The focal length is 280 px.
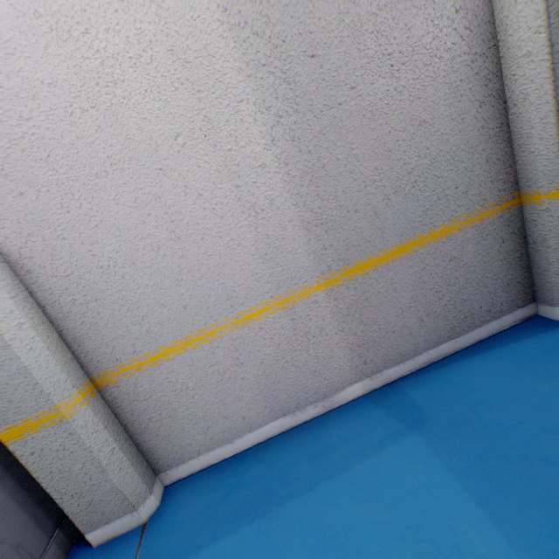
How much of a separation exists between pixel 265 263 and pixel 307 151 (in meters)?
0.79

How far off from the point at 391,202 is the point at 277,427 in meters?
1.96

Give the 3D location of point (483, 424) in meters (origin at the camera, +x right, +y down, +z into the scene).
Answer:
(1.27, 0.91, 1.74)

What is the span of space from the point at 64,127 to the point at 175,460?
2417 millimetres

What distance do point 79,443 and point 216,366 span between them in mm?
955

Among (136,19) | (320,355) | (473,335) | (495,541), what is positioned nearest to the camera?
(495,541)

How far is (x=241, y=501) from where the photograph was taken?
1886 mm

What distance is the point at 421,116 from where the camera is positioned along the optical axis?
1890mm

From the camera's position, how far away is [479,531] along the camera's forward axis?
131cm

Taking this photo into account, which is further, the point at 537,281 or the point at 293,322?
the point at 537,281

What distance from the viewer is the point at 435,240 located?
2.12 metres

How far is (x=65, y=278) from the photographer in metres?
1.78

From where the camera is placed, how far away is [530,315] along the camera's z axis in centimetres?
241

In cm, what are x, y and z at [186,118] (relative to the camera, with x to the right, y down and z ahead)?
(-56, -97, 168)

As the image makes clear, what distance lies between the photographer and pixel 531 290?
7.72 feet

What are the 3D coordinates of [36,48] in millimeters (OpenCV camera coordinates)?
(-1306, -1241, 1501)

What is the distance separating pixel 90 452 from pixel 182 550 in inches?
33.4

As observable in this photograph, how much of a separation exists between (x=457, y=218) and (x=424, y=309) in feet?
2.41

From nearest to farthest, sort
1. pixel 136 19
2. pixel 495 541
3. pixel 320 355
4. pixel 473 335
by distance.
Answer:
pixel 495 541, pixel 136 19, pixel 320 355, pixel 473 335

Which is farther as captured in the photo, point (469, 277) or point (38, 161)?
point (469, 277)

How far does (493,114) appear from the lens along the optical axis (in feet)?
6.44

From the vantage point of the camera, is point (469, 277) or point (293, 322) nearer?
point (293, 322)

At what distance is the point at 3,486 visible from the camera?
1.81 metres
